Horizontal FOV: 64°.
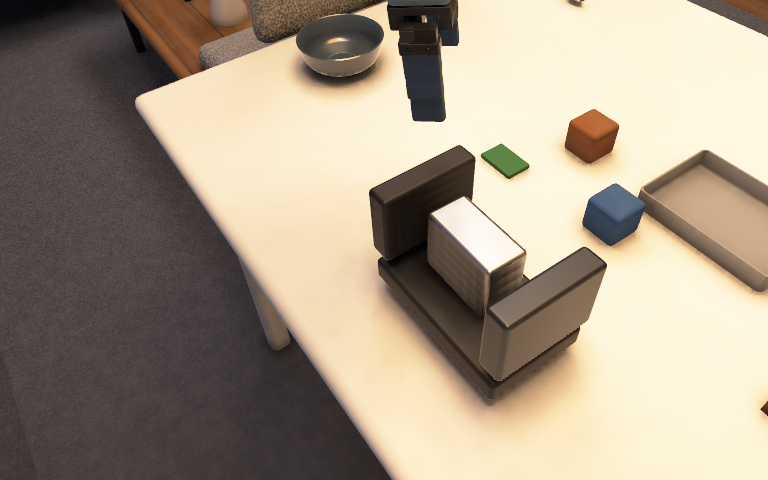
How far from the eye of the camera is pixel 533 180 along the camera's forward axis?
2.721 ft

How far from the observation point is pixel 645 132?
2.901 feet

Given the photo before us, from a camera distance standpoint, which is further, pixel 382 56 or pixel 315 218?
pixel 382 56

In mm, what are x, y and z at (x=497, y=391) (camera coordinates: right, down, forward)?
(110, 146, 591)

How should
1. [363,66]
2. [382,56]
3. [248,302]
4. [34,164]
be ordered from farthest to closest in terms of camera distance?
1. [34,164]
2. [248,302]
3. [382,56]
4. [363,66]

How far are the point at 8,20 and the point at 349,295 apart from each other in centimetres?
276.4

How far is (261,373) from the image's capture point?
57.75 inches

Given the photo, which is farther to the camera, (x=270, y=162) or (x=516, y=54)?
(x=516, y=54)

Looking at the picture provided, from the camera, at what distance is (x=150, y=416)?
4.615ft

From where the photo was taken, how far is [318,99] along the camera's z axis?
977 millimetres

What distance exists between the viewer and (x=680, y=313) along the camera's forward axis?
0.677 metres

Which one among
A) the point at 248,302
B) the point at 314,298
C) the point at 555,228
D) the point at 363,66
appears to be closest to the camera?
the point at 314,298

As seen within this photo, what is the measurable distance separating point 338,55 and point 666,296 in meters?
0.654

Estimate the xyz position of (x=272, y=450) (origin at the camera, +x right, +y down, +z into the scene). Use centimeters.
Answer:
(-24.4, 46.0, 133.9)

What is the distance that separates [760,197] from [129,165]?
1806 millimetres

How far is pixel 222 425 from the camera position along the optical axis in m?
1.383

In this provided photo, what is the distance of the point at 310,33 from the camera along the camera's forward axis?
103.3cm

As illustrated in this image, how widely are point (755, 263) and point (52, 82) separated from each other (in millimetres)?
2452

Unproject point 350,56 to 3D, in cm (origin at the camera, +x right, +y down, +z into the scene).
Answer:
(-5.7, -31.3, 104.4)

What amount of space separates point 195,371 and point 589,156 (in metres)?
1.070

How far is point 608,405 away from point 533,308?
0.176m

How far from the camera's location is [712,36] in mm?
1042

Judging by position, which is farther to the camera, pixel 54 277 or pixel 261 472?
pixel 54 277
